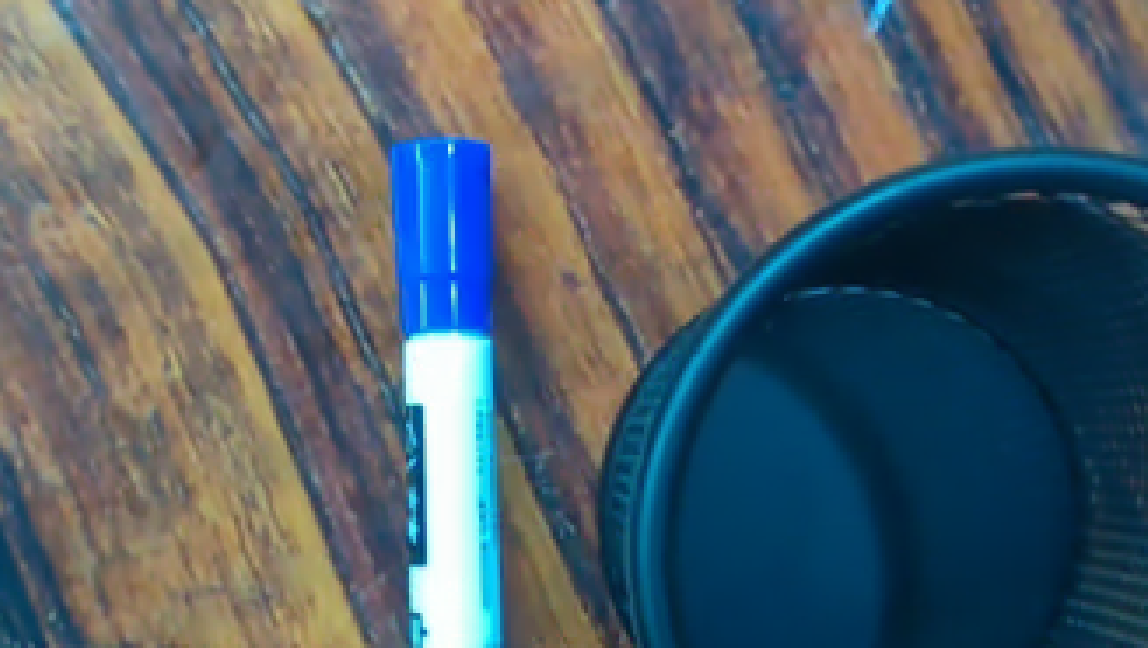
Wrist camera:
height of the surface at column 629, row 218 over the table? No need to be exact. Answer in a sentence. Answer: Measured up from the table, the surface at column 629, row 218 is at 0 millimeters.
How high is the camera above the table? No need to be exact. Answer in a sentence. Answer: The lens's height over the table is 271 millimeters.
